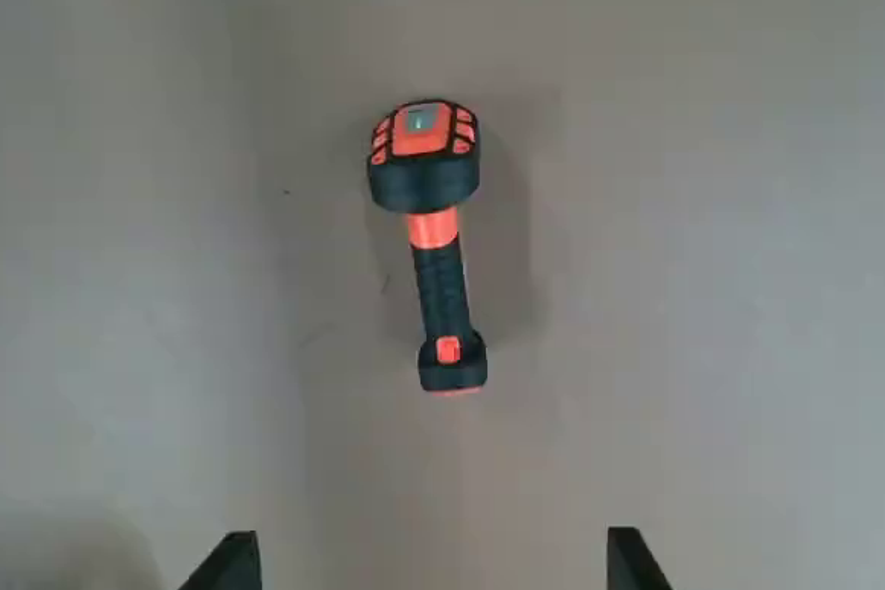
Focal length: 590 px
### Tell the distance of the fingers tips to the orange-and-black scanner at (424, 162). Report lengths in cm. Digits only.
23.7

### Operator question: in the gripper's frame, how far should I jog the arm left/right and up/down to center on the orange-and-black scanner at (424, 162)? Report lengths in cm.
left 1.9 and up 12.6

